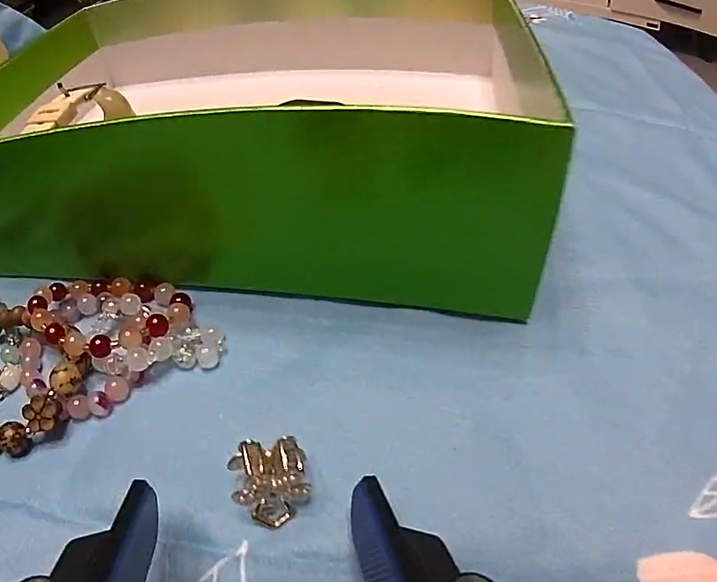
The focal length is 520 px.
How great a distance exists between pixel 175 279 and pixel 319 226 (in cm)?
6.4

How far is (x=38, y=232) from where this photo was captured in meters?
0.172

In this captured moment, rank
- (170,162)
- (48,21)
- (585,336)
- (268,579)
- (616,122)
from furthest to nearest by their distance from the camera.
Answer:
(48,21) → (616,122) → (585,336) → (170,162) → (268,579)

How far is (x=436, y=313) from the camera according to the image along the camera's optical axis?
0.570 ft

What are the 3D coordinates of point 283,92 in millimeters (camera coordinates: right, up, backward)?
(-41, 122, -296)

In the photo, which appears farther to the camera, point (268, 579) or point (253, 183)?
point (253, 183)

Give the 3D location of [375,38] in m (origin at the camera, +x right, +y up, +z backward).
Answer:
(0.017, 0.157, -0.295)

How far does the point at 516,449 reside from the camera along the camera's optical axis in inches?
5.45

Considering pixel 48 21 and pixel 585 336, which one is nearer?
pixel 585 336

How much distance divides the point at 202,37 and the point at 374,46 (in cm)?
11.3

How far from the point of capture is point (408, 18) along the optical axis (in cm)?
28.2

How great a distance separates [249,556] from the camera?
11.8 centimetres

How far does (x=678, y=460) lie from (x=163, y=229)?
18.3cm

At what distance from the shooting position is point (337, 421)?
0.146 metres

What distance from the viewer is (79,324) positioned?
0.572 feet

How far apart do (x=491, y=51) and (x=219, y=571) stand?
305 millimetres

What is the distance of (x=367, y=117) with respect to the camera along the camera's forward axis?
0.125 meters

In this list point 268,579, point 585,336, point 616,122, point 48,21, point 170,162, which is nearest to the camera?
point 268,579

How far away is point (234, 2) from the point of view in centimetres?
28.5

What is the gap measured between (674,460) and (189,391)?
0.157m

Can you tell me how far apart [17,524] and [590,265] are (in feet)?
0.728

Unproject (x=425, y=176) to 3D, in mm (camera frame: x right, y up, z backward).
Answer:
(18, 31, -135)

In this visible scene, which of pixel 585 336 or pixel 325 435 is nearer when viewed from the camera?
pixel 325 435
